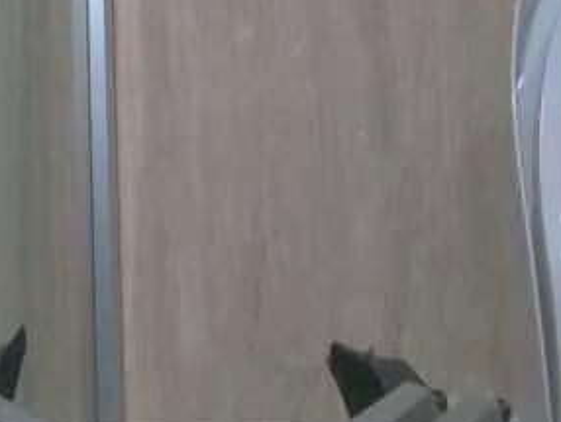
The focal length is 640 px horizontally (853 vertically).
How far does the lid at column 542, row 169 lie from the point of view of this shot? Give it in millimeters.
556 mm from the camera.

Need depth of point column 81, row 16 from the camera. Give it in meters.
Around 0.842 m.

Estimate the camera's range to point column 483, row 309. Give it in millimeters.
Close to 885 mm.

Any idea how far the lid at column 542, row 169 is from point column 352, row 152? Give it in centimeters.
Somewhere around 35.2 cm.

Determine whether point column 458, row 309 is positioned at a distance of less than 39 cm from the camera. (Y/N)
N

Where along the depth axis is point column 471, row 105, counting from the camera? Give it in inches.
35.3 in from the camera.

